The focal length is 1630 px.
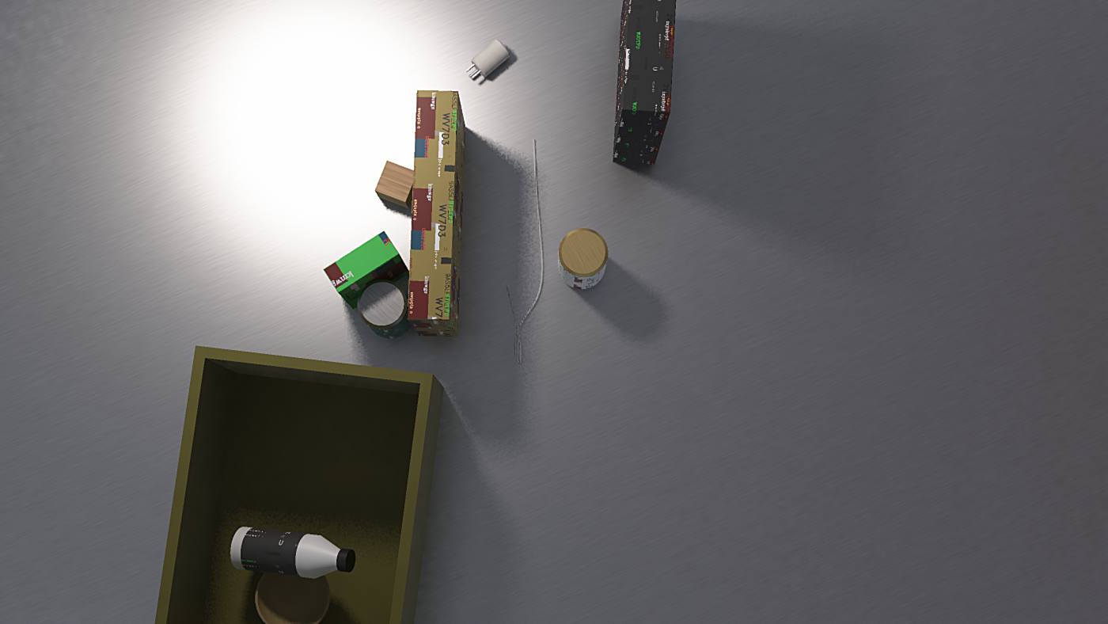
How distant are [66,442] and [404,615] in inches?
22.29

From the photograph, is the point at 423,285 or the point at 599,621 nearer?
the point at 423,285

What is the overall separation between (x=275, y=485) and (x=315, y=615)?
0.188 m

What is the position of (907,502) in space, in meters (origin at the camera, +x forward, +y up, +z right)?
(2.241, -0.262, 0.486)

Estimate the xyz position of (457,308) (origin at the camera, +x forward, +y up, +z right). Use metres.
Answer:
(2.246, 0.005, -0.133)

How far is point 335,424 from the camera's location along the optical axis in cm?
224.9

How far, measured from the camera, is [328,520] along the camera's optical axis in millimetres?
2232

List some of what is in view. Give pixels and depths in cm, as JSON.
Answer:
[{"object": "can", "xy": [385, 308], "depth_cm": 214.9}, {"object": "bottle", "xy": [288, 553], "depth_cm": 211.6}]

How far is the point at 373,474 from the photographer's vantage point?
7.350ft

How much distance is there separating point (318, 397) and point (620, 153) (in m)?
0.536

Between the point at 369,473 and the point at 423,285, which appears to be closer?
the point at 423,285

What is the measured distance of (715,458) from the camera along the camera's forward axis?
88.50 inches

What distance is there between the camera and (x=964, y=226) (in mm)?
2290

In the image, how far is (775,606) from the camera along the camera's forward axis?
2223 millimetres

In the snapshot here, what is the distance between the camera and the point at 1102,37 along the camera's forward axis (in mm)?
2325

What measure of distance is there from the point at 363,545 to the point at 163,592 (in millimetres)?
315

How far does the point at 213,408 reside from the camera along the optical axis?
83.69 inches
